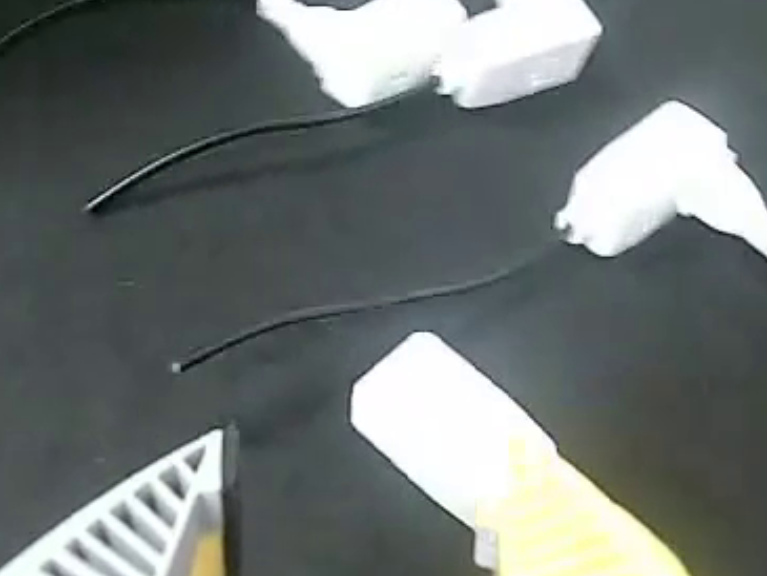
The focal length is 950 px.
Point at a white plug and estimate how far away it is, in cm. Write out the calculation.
Pixel: (370, 53)
Edge pixels: (361, 6), (366, 104)
Span in the image = √((366 - 361)² + (104 - 6)²) = 98 px
Physical span ≈ 3.3 cm
Distance = focal length × physical span / span in the image = 950 × 3.3 / 98 = 32.0 cm
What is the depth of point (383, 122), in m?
0.330
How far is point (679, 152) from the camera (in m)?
0.297
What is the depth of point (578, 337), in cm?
28.5
